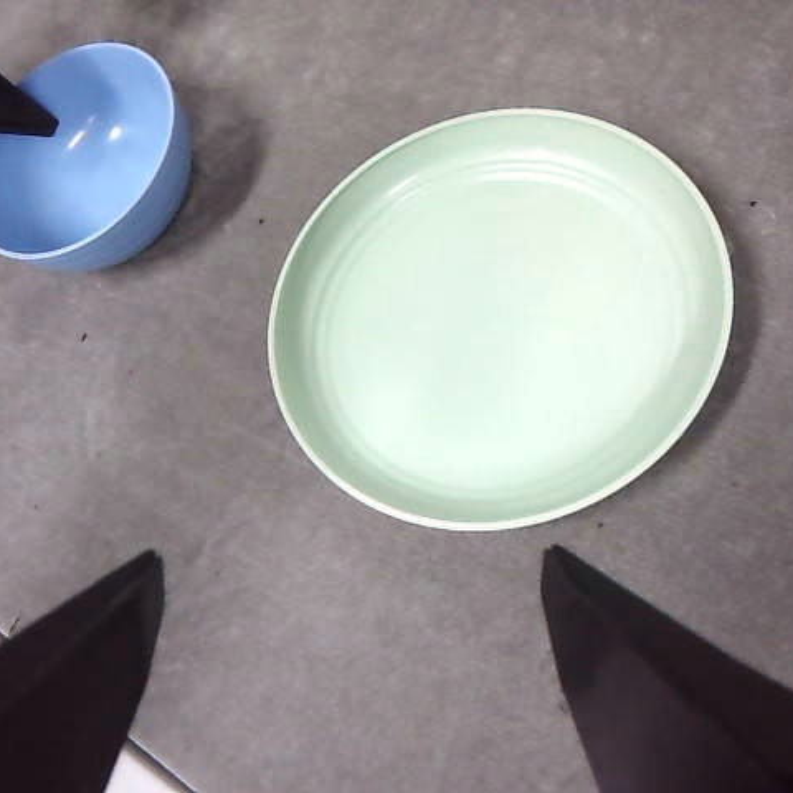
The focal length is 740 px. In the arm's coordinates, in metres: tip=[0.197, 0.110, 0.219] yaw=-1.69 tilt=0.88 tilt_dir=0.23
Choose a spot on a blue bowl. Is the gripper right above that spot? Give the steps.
Blue bowl: pixel (76, 199)
Spot straight below the gripper: (541, 674)
Offset right in the image ≈ -0.247 m
Offset up in the image ≈ 0.275 m
Image right, in the arm's axes = (cos(yaw), sin(yaw)) = (cos(-1.69), sin(-1.69)) = (-0.119, -0.993)
Image up, in the arm's axes = (-sin(yaw), cos(yaw)) = (0.993, -0.119)
Move = offset right * image right + offset up * image up = -0.247 * (-0.119, -0.993) + 0.275 * (0.993, -0.119) = (0.302, 0.213) m
Goal = tip + move = (0.197, 0.110) + (0.302, 0.213) = (0.499, 0.323) m
Length of the move = sqrt(0.302^2 + 0.213^2) = 0.370 m
Lined up (within 0.02 m)? 0.370 >= 0.02, so no
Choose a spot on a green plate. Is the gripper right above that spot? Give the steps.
Green plate: pixel (501, 314)
Spot straight below the gripper: (541, 674)
Offset right in the image ≈ -0.002 m
Offset up in the image ≈ 0.157 m
Image right, in the arm's axes = (cos(yaw), sin(yaw)) = (cos(-1.69), sin(-1.69)) = (-0.119, -0.993)
Image up, in the arm's axes = (-sin(yaw), cos(yaw)) = (0.993, -0.119)
Move = offset right * image right + offset up * image up = -0.002 * (-0.119, -0.993) + 0.157 * (0.993, -0.119) = (0.156, -0.017) m
Goal = tip + move = (0.197, 0.110) + (0.156, -0.017) = (0.353, 0.093) m
Length of the move = sqrt(0.156^2 + (-0.017)^2) = 0.157 m
Lined up (within 0.02 m)? 0.157 >= 0.02, so no
